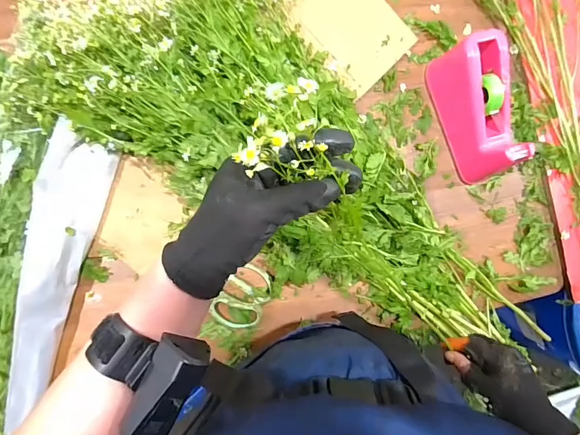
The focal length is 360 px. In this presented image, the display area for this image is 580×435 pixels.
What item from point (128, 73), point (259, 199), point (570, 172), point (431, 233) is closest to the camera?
point (259, 199)

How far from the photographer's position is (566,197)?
0.571 metres

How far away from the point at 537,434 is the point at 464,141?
1.255 feet

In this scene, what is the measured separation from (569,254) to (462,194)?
0.694 feet

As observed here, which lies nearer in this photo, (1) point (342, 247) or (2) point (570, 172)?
(1) point (342, 247)

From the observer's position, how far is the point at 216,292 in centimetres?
31.8

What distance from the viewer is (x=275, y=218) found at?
27.4cm

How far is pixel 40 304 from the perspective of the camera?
19.23 inches

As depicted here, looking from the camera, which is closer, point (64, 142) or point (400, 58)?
point (64, 142)

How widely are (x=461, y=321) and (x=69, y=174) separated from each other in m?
0.580

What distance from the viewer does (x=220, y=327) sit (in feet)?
1.783

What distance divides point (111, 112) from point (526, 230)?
0.639 metres

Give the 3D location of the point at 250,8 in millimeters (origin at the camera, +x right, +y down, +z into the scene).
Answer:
(-52, -287, 506)

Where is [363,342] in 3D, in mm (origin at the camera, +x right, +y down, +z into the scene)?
(73, 124, 356)

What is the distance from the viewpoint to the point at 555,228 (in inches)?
22.66

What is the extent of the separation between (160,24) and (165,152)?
0.531 ft

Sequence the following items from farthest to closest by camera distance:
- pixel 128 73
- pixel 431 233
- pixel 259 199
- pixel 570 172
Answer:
pixel 570 172
pixel 431 233
pixel 128 73
pixel 259 199

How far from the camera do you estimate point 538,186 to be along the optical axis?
57.9cm

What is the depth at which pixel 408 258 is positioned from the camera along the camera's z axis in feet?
1.681

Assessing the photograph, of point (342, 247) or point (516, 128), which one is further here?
point (516, 128)

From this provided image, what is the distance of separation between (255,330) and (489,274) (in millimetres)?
380

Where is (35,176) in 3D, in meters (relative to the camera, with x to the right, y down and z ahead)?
(-0.305, -0.050, 0.466)

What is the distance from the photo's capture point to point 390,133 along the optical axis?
0.574 meters
